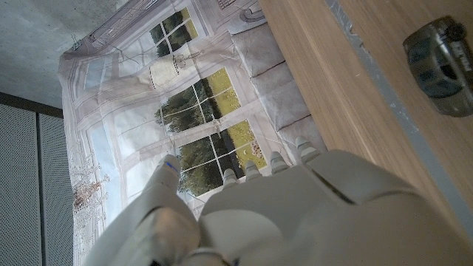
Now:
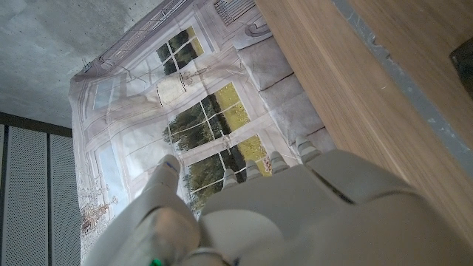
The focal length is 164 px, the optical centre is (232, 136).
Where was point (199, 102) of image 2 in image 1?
[192, 86]
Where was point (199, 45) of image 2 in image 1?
[193, 28]
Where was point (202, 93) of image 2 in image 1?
[195, 77]
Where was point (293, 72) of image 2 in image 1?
[284, 60]
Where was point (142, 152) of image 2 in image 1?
[134, 132]
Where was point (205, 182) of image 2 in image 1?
[195, 162]
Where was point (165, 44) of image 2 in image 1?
[158, 25]
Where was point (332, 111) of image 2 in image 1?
[317, 98]
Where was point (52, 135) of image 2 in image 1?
[41, 114]
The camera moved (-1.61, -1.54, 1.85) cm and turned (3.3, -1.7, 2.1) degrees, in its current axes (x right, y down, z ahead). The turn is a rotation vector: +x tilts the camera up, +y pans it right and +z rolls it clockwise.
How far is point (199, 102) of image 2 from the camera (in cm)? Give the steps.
Match in image 1: (192, 86)
Lens distortion: small
Without the rotation = (192, 86) rotated by (-3.3, 1.7, -2.1) degrees = (196, 98)
Shift in y = 98 - 102 = -4 px, too small to triangulate
Estimated depth: about 57.7 cm
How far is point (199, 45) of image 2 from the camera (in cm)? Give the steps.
Match in image 1: (193, 28)
Lens distortion: small, but non-square pixels can throw off triangulation
Estimated depth: about 66.7 cm
